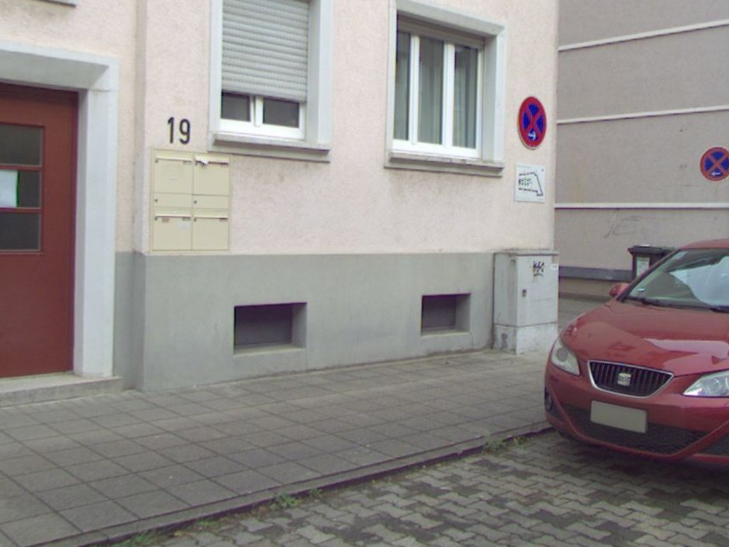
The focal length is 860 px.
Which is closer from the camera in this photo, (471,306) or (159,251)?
(159,251)

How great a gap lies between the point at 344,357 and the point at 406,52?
3.29 m

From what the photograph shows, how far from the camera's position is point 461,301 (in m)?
9.55

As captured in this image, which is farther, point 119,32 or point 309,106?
point 309,106

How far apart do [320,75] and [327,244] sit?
151cm

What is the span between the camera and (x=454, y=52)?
9.40 meters

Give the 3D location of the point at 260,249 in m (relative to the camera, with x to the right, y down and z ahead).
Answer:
(-0.91, -0.20, 7.41)

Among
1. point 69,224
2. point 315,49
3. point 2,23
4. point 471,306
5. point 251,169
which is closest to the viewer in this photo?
point 2,23

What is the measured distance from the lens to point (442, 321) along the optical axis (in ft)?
31.0

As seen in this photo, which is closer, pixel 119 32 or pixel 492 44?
pixel 119 32

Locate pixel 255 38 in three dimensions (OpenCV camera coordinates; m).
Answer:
(-0.97, -2.00, 7.46)

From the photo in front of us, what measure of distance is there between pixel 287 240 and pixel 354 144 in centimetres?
122

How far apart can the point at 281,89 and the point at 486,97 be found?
9.75 feet

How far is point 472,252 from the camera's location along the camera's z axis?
943 centimetres

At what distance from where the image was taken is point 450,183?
9159 millimetres

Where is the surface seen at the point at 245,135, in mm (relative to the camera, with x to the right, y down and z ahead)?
(-1012, -1123, 7147)

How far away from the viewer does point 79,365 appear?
6.58 meters

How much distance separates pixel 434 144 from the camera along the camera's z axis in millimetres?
9290

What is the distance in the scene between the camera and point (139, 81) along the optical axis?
660 cm

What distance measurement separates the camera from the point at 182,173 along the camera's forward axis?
684cm

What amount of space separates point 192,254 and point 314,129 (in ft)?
5.89

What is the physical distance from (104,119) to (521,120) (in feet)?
17.1

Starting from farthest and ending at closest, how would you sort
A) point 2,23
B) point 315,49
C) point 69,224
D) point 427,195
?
point 427,195, point 315,49, point 69,224, point 2,23
